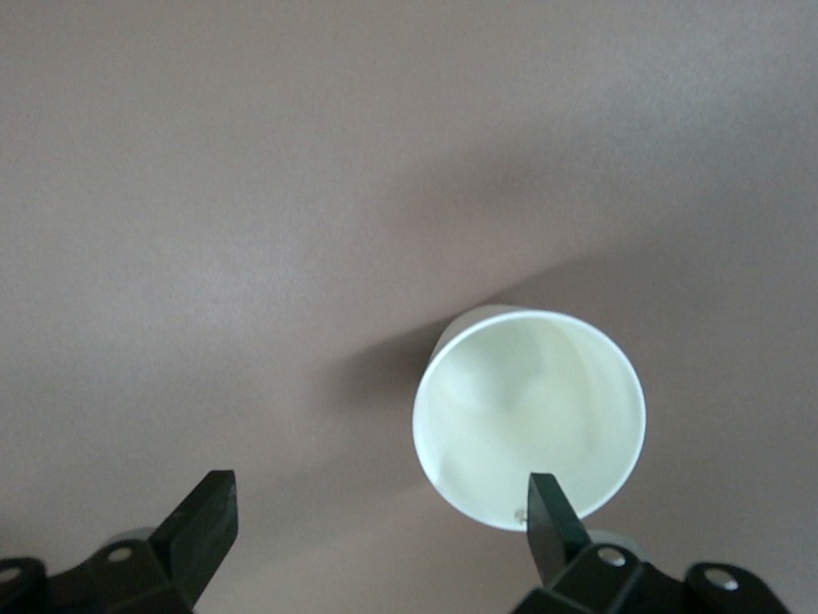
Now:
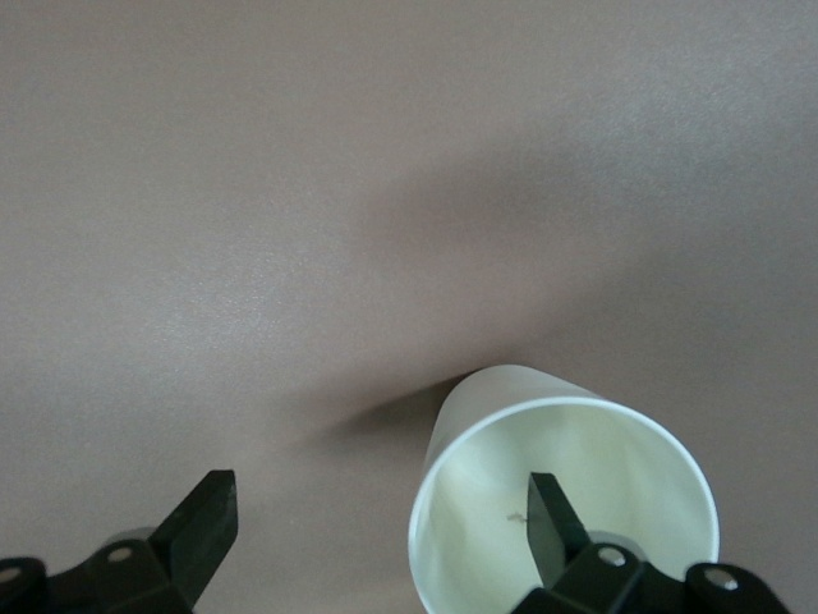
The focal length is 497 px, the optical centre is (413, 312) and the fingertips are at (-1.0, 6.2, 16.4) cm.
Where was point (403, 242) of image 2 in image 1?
[415, 220]
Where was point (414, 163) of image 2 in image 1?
[426, 154]
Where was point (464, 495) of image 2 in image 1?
[456, 411]
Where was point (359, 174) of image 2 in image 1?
[377, 165]
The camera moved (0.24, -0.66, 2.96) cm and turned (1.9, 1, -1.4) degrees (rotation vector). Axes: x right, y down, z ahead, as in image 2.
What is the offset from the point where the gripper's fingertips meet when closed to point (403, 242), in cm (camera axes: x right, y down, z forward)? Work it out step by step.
Same point in image 1: (415, 220)
Lens distortion: small
Without the rotation = (415, 220) rotated by (-1.9, -1, 1.4) degrees = (408, 237)
Parallax in x = 408 − 403 = 5 px, too small to triangulate
Depth ≈ 19.7 cm
Right of the camera = (x − centre x) × depth / focal length = (403 − 413) × 19.7 / 497 = -0.4 cm
Down from the camera = (y − centre y) × depth / focal length = (242 − 312) × 19.7 / 497 = -2.8 cm
Offset = (right, down, depth) − fingertips = (-0.4, -2.8, 19.7) − (-1.0, 6.2, 16.4) = (0.6, -9.0, 3.3) cm
Between the fingers? no
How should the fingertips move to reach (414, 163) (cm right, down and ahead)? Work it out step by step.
Same point in image 1: (426, 154)
Lens distortion: small
Without the rotation = (426, 154) rotated by (-1.9, -1, 1.4) degrees = (421, 172)
Parallax in y = 172 − 163 = 9 px, too small to triangulate
Depth ≈ 19.4 cm
Right of the camera = (x − centre x) × depth / focal length = (414 − 413) × 19.4 / 497 = 0.0 cm
Down from the camera = (y − centre y) × depth / focal length = (163 − 312) × 19.4 / 497 = -5.8 cm
Offset = (right, down, depth) − fingertips = (0.0, -5.8, 19.4) − (-1.0, 6.2, 16.4) = (1.0, -12.0, 3.0) cm
Between the fingers? no
